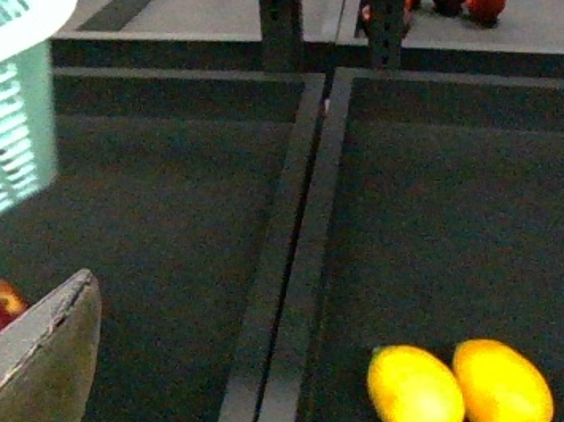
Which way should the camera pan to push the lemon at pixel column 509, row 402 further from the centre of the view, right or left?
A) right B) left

B

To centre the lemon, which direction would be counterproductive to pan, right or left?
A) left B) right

A

